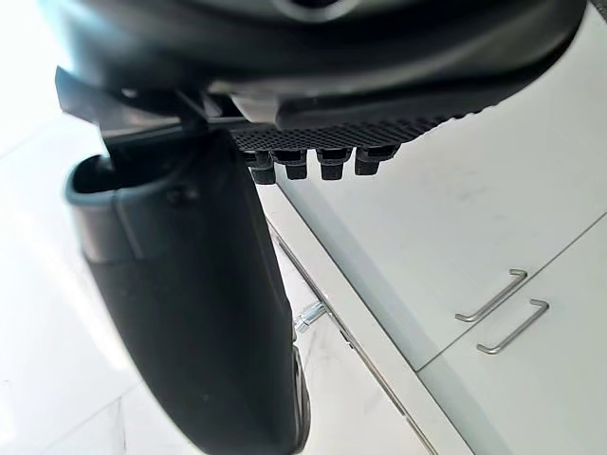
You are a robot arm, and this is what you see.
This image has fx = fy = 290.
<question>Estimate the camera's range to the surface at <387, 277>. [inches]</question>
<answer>17.3</answer>
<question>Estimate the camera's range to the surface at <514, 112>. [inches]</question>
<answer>19.7</answer>
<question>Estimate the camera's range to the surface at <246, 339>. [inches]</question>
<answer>2.2</answer>
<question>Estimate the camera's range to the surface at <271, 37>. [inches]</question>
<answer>1.6</answer>
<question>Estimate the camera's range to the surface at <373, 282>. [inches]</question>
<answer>17.1</answer>
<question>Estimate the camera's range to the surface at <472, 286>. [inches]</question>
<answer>17.7</answer>
